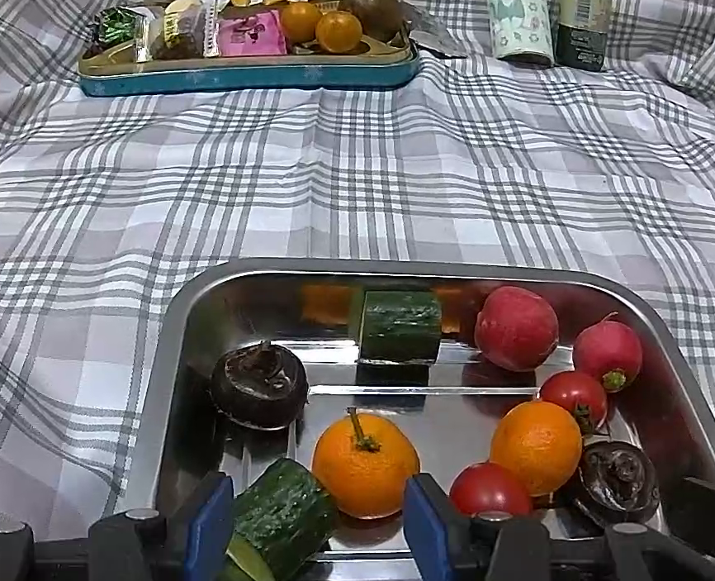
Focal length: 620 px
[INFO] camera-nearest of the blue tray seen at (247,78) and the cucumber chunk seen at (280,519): The cucumber chunk.
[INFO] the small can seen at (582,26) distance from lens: 0.582 meters.
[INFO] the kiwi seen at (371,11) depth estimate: 0.520 meters.
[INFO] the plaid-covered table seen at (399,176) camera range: 0.404 meters.
